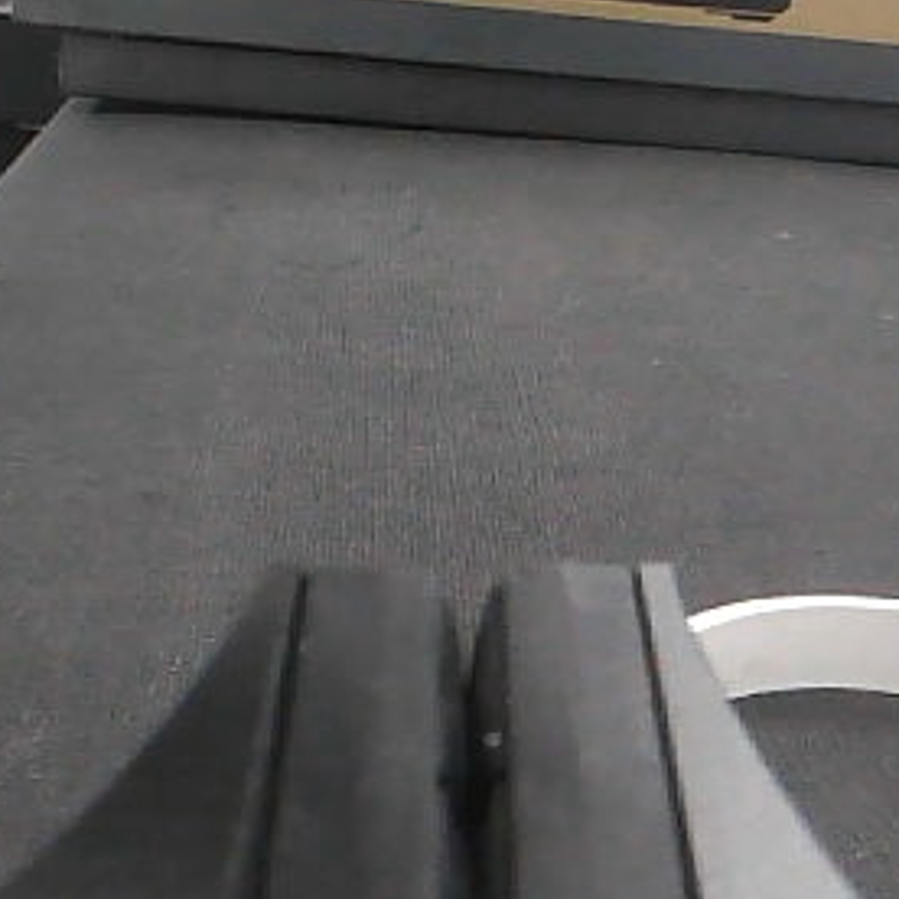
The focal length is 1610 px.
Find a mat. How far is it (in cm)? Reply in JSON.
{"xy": [741, 353], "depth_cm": 66.0}
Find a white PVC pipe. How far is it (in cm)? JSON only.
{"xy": [871, 646], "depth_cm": 43.2}
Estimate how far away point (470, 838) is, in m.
0.084
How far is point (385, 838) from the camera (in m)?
0.082
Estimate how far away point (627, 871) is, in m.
0.078
